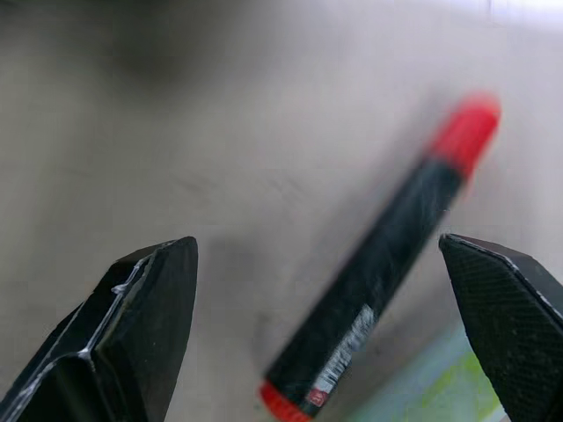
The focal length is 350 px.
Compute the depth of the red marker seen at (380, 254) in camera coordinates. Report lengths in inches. 4.3 inches
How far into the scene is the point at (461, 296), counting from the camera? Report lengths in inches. 3.5 inches
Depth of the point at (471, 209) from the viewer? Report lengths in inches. 4.7 inches
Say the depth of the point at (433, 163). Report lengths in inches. 4.7 inches
